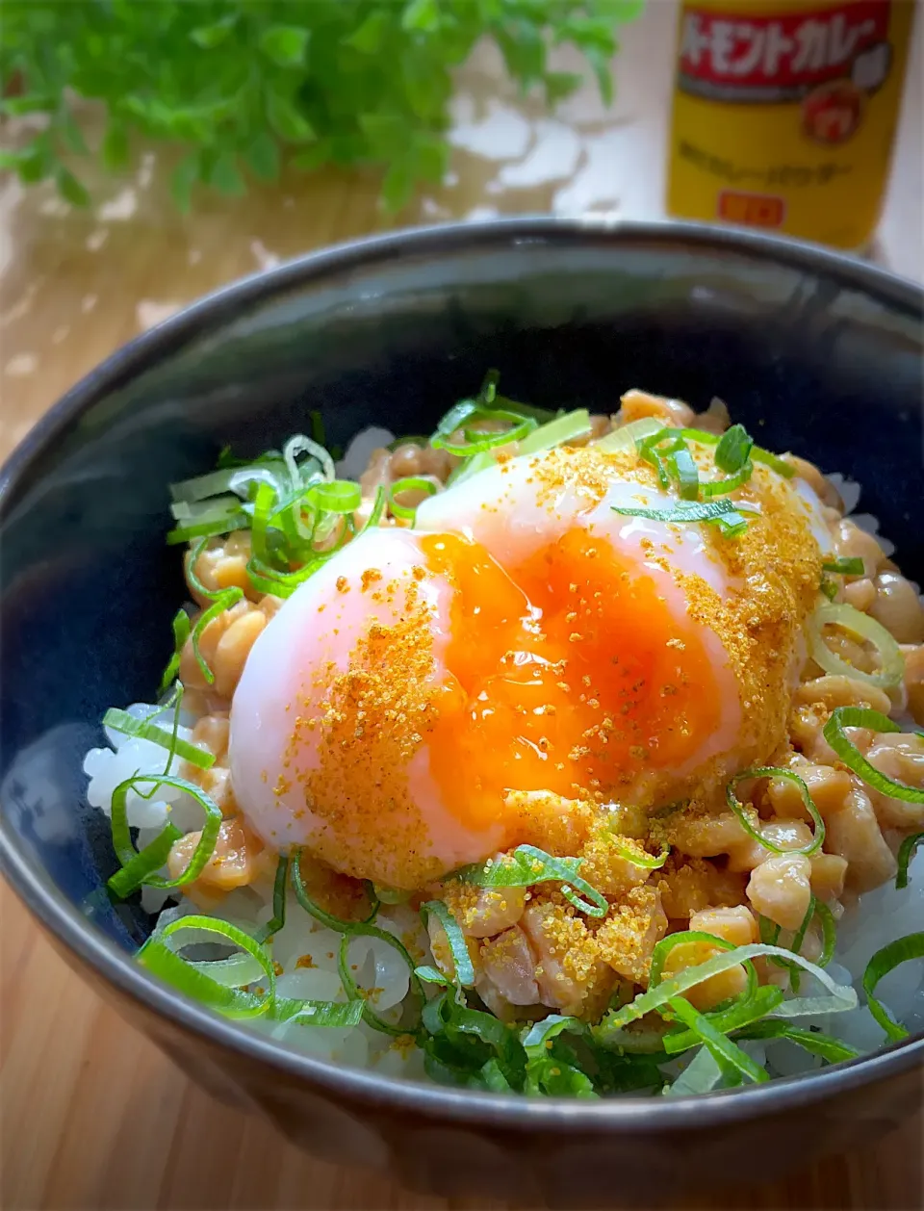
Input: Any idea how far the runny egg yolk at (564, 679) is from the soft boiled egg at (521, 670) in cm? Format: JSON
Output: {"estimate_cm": 0.4}
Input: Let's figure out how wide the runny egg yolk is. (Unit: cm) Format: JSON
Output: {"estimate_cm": 3.1}
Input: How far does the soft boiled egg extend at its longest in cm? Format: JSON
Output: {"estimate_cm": 6.2}
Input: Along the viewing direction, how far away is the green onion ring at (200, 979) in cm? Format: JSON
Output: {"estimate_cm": 16.0}
